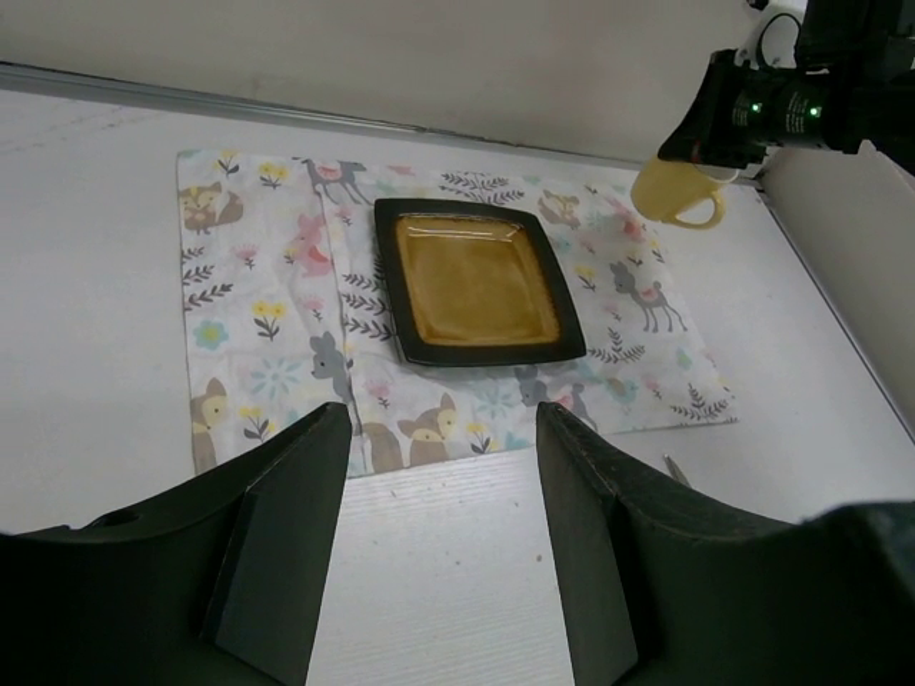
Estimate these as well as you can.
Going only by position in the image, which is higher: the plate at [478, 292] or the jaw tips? the plate at [478, 292]
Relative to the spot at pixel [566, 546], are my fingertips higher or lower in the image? higher
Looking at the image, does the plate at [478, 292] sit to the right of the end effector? yes
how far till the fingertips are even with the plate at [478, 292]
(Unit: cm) 32.6 cm
